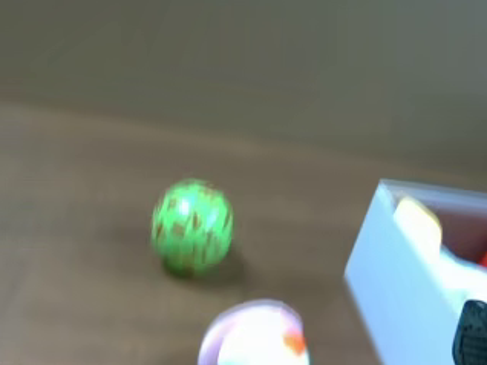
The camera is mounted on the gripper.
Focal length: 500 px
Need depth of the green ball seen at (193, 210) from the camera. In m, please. 0.368 meters
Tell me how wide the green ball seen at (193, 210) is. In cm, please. 6.0 centimeters
